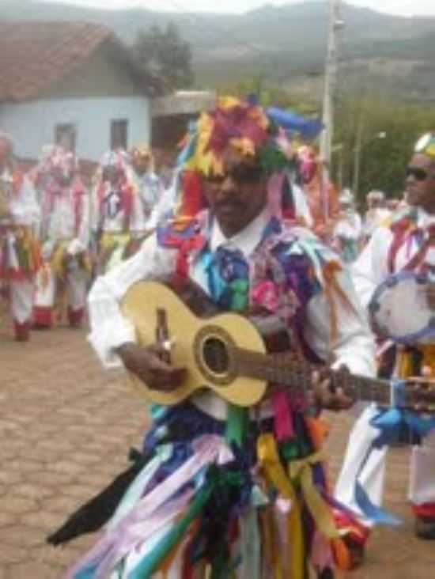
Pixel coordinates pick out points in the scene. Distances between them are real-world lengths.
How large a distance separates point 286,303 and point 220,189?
38cm

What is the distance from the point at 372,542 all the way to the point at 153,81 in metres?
24.6

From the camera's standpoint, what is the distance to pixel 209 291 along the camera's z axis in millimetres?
3684

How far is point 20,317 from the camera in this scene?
1155cm

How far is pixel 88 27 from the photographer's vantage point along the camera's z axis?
27.8 m

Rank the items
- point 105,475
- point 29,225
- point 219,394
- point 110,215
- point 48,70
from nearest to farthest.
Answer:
point 219,394, point 105,475, point 29,225, point 110,215, point 48,70

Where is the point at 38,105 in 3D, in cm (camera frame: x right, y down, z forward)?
(-359, -368, 2570)

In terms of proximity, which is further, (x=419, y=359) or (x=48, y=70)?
(x=48, y=70)

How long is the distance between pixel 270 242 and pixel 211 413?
518 mm

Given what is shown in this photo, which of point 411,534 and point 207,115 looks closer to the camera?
point 207,115

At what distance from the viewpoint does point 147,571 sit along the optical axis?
3.60 m

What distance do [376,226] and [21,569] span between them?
83.7 inches

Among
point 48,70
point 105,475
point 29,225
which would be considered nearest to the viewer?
point 105,475

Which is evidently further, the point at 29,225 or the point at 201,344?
the point at 29,225

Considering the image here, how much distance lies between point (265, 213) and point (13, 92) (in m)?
21.6

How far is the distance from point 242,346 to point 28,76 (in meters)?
22.9

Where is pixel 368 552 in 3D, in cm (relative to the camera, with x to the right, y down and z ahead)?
(65, 114, 557)

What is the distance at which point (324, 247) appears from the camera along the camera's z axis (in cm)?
369

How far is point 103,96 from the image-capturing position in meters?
28.4

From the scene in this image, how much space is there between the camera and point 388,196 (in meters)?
57.2

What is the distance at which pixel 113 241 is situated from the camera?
13.5 meters

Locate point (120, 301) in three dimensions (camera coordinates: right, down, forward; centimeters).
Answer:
(-29, 4, 385)

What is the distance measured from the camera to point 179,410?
3.74 metres
